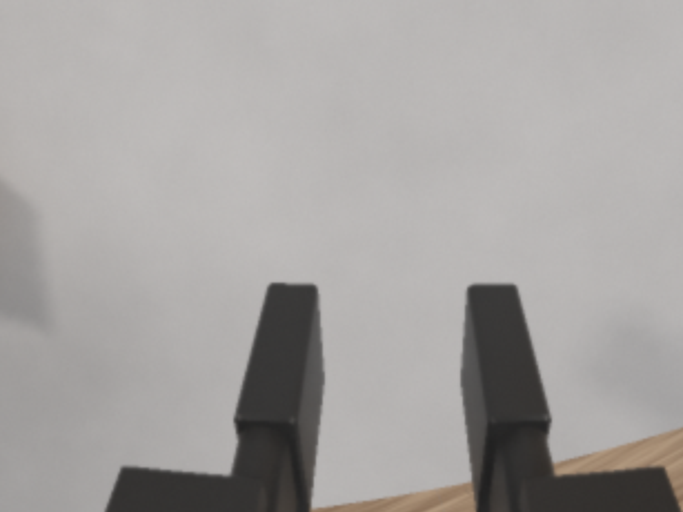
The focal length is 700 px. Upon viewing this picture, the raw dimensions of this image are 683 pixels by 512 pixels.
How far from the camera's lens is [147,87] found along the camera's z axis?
0.173 metres

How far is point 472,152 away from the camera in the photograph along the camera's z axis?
6.53 inches

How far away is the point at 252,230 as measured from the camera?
18.4cm

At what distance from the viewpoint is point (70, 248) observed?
19.7 centimetres

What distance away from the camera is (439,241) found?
176mm
